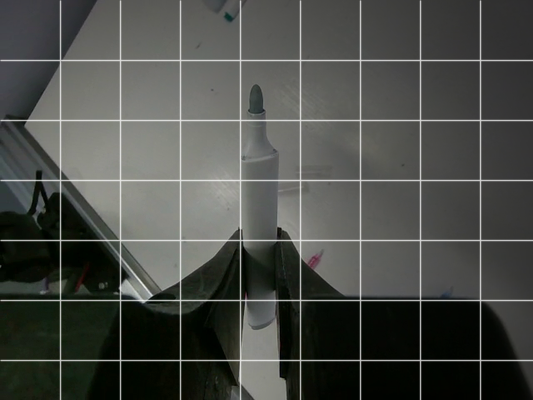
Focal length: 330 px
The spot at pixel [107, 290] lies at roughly 50.5 cm from the camera.
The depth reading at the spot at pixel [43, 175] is 56.3 cm.
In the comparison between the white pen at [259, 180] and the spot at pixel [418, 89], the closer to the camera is the white pen at [259, 180].
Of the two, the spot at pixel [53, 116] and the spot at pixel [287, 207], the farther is the spot at pixel [53, 116].
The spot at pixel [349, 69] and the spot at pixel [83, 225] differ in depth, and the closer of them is the spot at pixel [349, 69].
